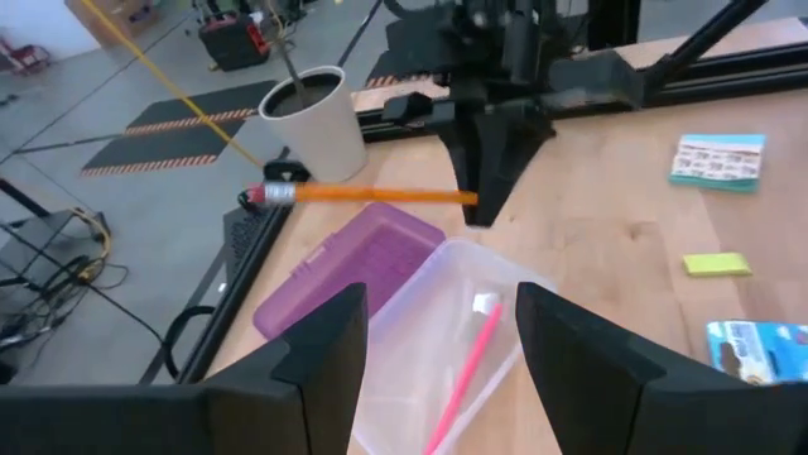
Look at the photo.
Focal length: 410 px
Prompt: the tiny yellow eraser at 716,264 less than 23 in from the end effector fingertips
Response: Yes

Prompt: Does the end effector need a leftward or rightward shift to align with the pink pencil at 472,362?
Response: Right

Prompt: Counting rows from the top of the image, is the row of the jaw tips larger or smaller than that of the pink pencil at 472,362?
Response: Smaller

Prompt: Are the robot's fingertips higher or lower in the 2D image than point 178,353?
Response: Higher

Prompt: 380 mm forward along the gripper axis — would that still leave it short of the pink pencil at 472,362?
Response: No

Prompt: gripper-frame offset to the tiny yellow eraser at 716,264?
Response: 10.8 in right; 4.0 in down; 9.7 in forward

